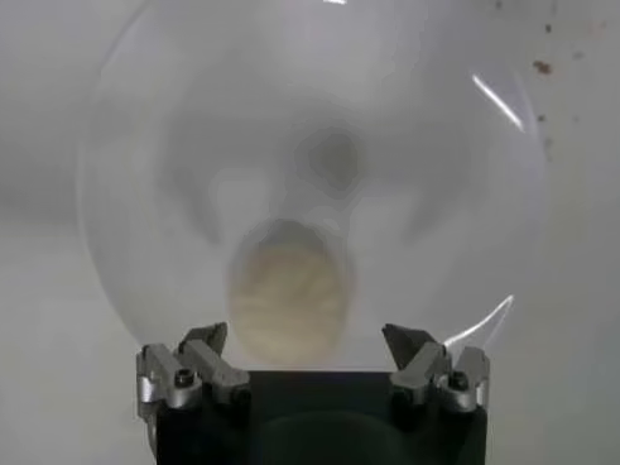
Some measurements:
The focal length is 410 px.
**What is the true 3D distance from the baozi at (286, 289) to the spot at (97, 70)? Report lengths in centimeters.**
approximately 20.0 cm

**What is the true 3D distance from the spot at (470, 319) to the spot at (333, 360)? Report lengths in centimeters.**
approximately 11.1 cm

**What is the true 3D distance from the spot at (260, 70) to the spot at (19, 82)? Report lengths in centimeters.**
approximately 16.3 cm

